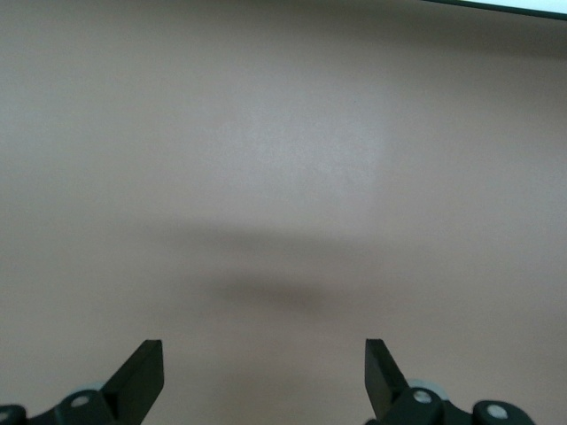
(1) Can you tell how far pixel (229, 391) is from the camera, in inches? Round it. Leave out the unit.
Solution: 21
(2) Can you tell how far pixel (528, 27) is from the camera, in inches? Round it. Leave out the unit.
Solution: 19
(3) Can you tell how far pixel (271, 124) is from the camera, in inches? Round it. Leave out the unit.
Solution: 19
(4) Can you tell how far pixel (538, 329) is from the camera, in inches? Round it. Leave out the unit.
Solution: 20
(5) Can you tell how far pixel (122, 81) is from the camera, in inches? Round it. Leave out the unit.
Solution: 19
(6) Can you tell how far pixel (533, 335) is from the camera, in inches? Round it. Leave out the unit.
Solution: 20
